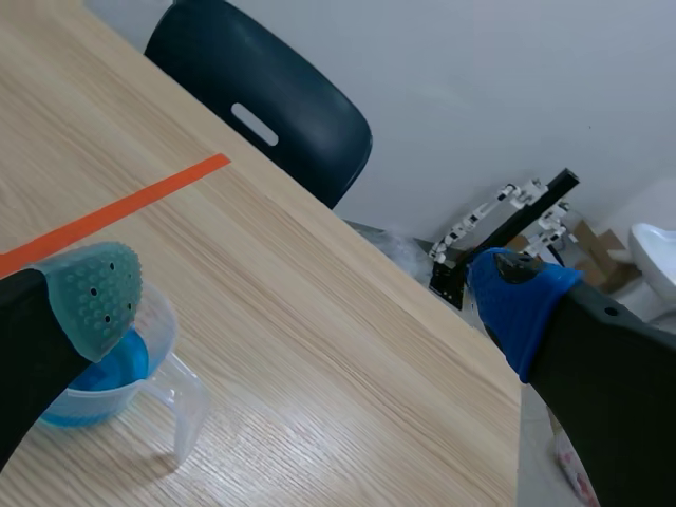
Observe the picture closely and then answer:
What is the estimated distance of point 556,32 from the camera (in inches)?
50.70

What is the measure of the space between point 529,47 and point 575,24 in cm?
14.6

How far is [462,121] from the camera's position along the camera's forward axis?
1496mm

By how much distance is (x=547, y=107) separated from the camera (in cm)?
153.2

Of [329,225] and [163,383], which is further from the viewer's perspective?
[329,225]

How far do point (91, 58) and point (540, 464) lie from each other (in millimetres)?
1903

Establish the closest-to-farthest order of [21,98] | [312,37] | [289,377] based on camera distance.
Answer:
1. [289,377]
2. [21,98]
3. [312,37]

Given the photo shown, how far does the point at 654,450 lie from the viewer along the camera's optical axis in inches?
2.55

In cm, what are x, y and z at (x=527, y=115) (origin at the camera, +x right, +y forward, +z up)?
(68.7, 154.2, 51.1)

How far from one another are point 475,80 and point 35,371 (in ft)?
4.932

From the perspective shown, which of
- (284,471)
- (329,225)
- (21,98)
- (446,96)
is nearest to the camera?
(284,471)

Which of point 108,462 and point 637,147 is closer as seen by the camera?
point 108,462

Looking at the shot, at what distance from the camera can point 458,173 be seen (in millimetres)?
1714

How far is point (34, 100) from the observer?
0.448 metres

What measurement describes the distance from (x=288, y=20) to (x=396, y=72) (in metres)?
0.368

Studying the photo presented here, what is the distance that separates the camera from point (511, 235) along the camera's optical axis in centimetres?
182.4

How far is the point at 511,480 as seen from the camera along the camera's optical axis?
0.484 m

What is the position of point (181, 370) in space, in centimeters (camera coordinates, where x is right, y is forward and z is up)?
(-10.7, 27.0, -7.8)

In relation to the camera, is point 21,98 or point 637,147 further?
point 637,147

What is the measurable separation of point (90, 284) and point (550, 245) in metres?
2.363

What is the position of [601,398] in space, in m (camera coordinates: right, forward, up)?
(0.047, 0.074, -0.027)

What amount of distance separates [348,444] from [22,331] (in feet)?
1.207

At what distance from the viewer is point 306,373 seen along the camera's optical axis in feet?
1.388
